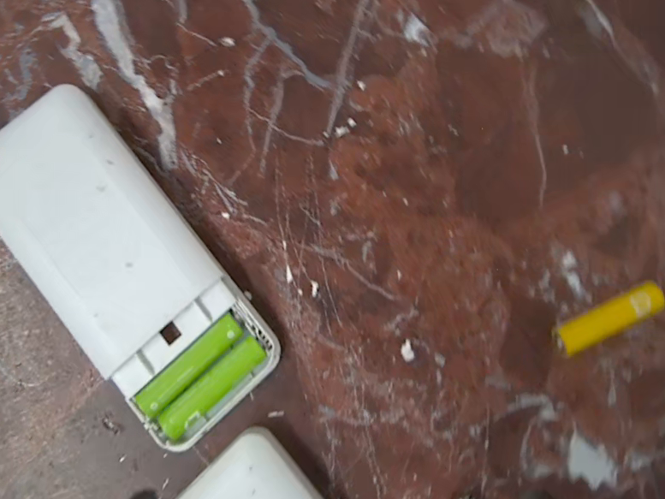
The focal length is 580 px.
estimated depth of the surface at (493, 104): 23.7cm.
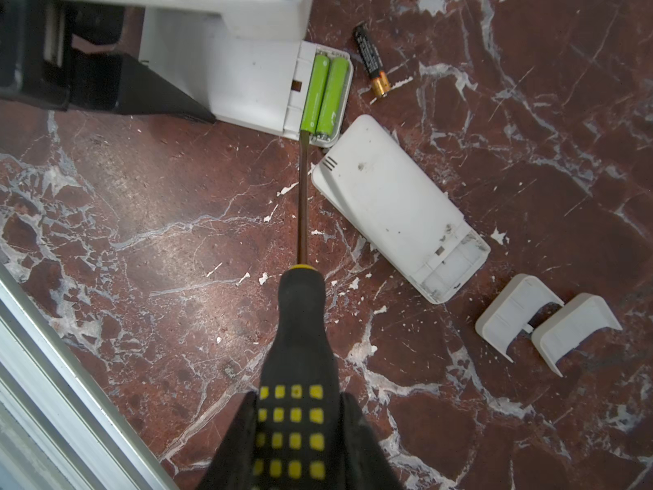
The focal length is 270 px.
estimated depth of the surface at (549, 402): 24.7cm.
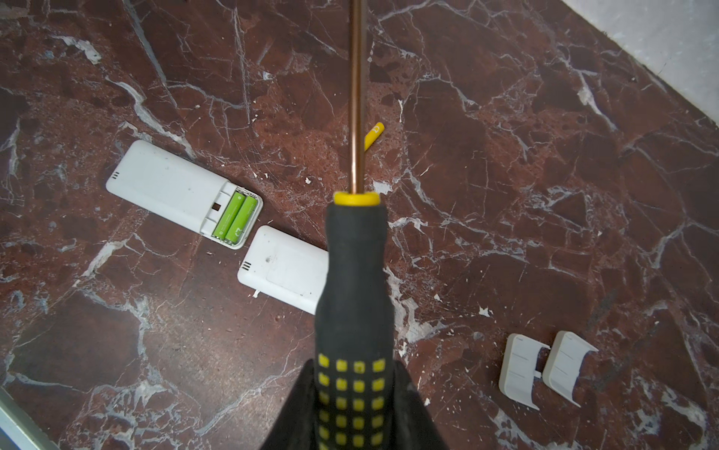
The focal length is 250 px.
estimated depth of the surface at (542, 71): 32.1cm.
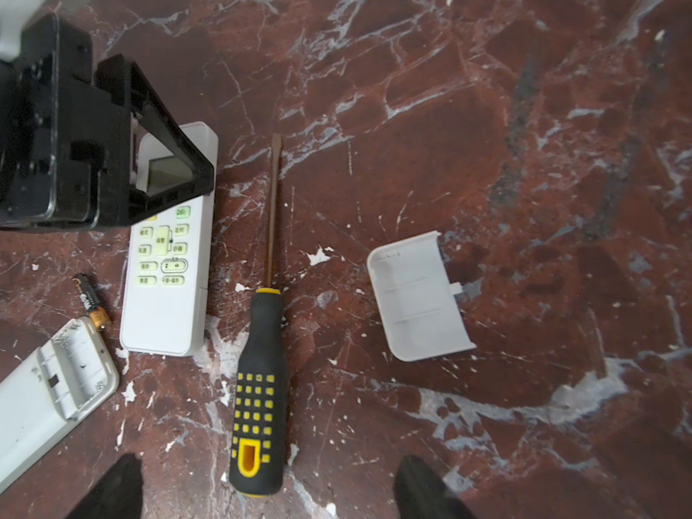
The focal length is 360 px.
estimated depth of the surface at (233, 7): 26.4cm.
